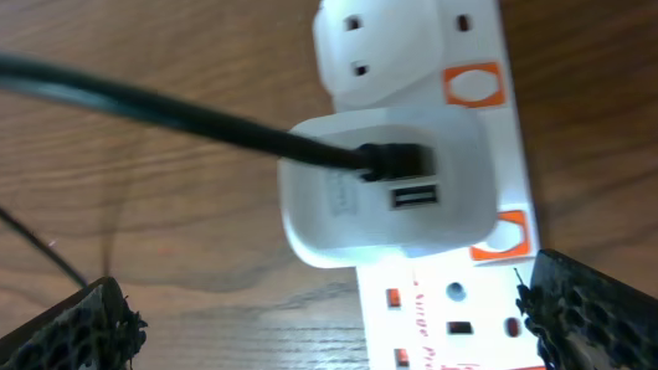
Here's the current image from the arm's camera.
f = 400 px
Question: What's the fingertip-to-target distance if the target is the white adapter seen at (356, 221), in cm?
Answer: Close to 3.5 cm.

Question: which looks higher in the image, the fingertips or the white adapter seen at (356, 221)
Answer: In the image, the white adapter seen at (356, 221) appears higher than the fingertips.

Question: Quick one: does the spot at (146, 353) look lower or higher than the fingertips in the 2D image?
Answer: The spot at (146, 353) is lower in the 2D image.

